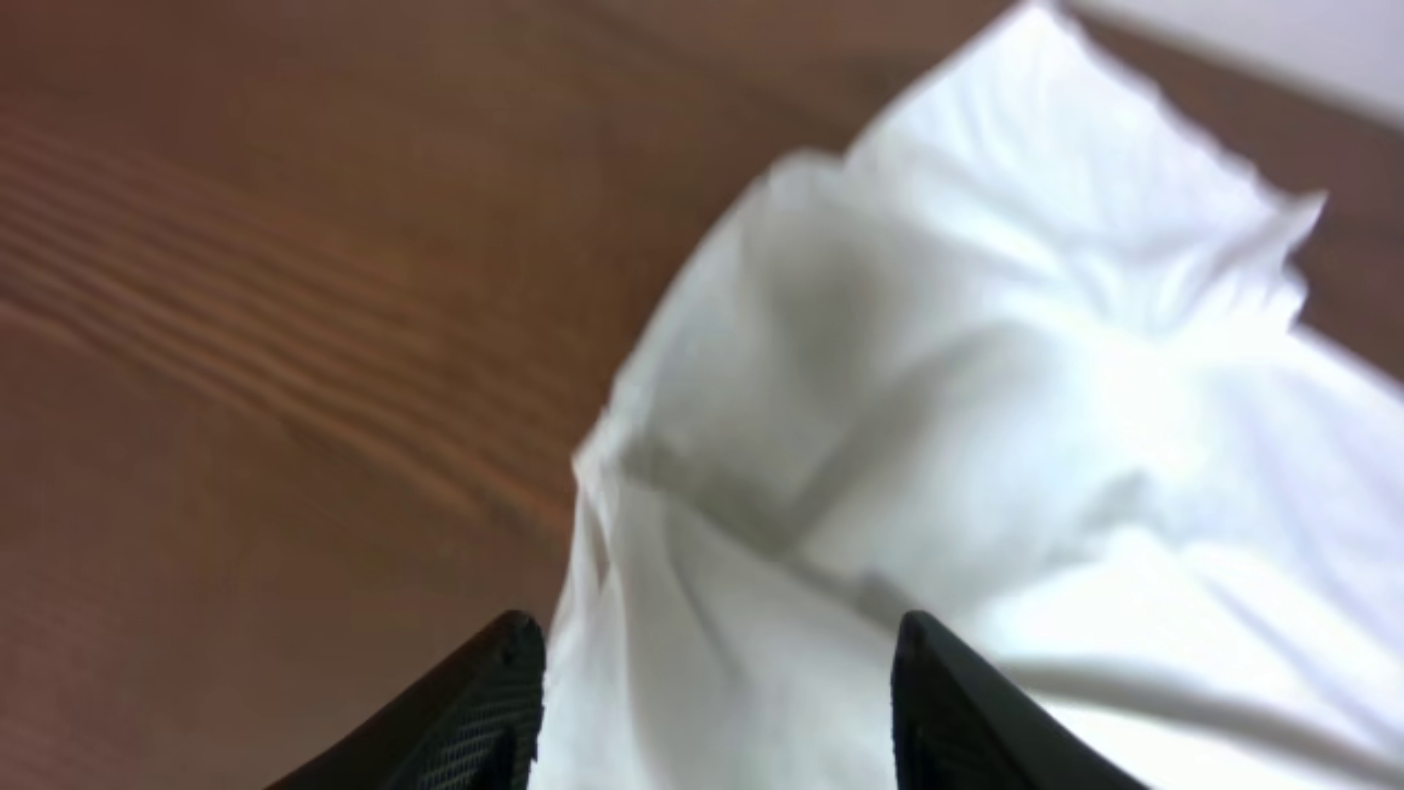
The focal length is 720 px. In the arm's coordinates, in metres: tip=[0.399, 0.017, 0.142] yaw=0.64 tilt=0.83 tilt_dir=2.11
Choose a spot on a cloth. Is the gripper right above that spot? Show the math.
Cloth: at (988, 413)
Spot straight below the gripper: (654, 664)
Error right in the picture ≈ 0.128 m
Error up in the picture ≈ 0.093 m
Picture right, in the arm's axes = (cos(yaw), sin(yaw)) = (cos(0.64), sin(0.64)) = (0.802, 0.597)
Picture up, in the arm's axes = (-sin(yaw), cos(yaw)) = (-0.597, 0.802)
Move = error right × picture right + error up × picture up = 0.128 × (0.802, 0.597) + 0.093 × (-0.597, 0.802) = (0.047, 0.151) m
New position = tip + move = (0.399, 0.017) + (0.047, 0.151) = (0.446, 0.168) m
Length of the move = √(0.047² + 0.151²) = 0.158 m
Lined up (within 0.02 m)? 0.158 ≥ 0.02, so no
